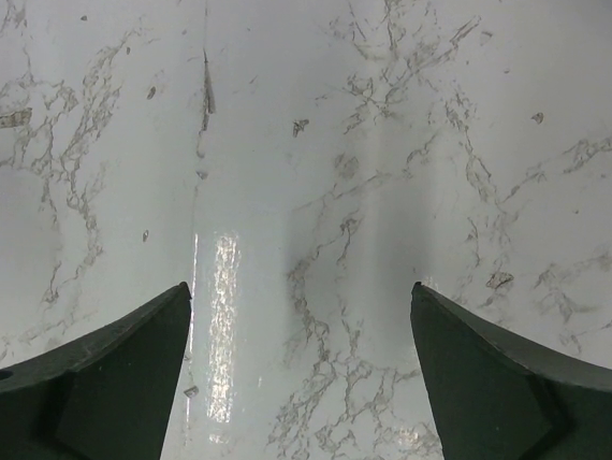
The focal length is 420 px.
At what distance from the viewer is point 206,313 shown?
0.226 metres

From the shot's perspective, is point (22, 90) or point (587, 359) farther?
point (22, 90)

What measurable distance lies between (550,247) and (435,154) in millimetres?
72

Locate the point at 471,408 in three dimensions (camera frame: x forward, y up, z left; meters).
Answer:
(0.097, -0.042, -0.039)

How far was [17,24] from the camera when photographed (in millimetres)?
241

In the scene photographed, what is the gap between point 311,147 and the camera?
0.219 meters

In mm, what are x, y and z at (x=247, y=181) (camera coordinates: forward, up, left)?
(223, 26, 31)

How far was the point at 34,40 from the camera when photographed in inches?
9.45

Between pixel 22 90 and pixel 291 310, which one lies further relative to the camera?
pixel 22 90

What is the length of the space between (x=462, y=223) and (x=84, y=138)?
210 millimetres

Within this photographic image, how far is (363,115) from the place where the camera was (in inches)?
8.52

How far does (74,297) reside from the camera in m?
0.235

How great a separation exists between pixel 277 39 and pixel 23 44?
0.489ft

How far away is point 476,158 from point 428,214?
0.036m

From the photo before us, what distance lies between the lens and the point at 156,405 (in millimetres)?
114

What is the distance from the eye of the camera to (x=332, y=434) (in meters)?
0.217

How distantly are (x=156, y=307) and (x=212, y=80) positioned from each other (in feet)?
0.484

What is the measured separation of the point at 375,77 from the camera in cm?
21.6

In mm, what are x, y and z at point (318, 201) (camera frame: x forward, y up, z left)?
(219, 15, -6)

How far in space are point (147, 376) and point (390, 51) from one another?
0.188 m

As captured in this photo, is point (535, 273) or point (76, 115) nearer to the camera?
point (535, 273)
